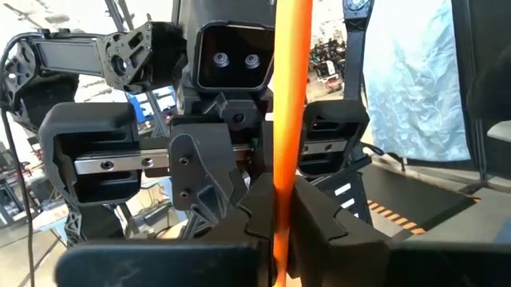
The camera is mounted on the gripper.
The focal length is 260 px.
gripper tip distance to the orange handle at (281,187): 21 mm.
